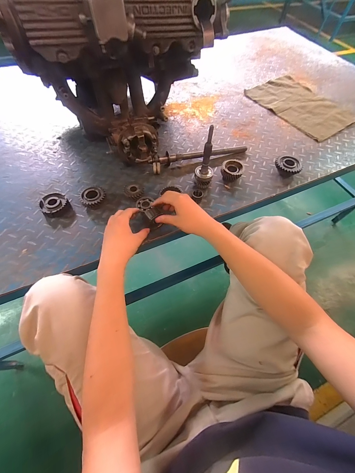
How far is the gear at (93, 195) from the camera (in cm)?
54.5
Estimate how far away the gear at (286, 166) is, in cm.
63.1
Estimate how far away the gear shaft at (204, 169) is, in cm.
53.2
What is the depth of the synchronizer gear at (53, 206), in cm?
53.4
